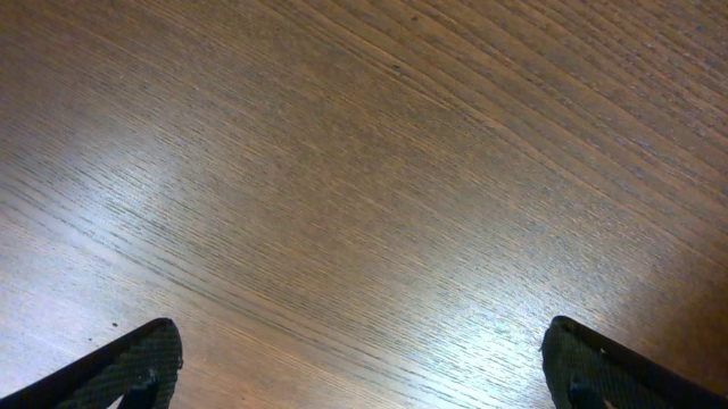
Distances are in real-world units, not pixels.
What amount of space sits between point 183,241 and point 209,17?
12.0 cm

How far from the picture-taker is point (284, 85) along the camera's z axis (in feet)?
0.548

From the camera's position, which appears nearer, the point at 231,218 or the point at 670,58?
the point at 670,58

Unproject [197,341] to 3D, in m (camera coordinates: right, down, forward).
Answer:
(-0.112, 0.090, 0.242)

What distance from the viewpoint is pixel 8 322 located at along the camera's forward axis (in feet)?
0.852

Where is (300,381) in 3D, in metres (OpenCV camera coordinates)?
(-0.044, 0.117, 0.245)

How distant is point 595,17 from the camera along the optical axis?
0.141 meters

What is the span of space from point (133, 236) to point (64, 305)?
88mm

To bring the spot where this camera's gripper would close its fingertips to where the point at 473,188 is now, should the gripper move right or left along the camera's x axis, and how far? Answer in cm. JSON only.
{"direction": "right", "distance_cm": 5.1}

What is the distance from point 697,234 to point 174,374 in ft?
0.716

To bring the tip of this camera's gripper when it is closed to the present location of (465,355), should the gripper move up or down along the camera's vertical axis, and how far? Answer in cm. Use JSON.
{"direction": "down", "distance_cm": 5.4}

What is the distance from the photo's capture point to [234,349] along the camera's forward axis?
0.240m

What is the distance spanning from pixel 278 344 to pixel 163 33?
0.183 metres

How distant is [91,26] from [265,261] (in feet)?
0.458

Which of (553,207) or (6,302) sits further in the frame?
(6,302)

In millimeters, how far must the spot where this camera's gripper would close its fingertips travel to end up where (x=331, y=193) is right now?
100

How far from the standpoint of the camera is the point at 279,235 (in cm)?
20.0

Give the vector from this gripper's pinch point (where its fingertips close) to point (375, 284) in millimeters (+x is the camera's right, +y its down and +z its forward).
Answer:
(6, 10, 109)

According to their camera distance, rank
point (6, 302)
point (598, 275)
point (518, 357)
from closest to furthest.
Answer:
point (598, 275) < point (518, 357) < point (6, 302)

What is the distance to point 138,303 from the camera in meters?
0.235

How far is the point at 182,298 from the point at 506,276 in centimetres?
19.2

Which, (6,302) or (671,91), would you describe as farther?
(6,302)

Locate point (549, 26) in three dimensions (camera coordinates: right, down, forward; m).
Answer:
(0.072, -0.070, 0.144)

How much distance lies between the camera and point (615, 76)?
0.148 m

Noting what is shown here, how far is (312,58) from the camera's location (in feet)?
0.528

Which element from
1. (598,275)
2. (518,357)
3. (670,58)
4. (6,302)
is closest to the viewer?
(670,58)

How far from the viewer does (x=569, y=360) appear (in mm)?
84
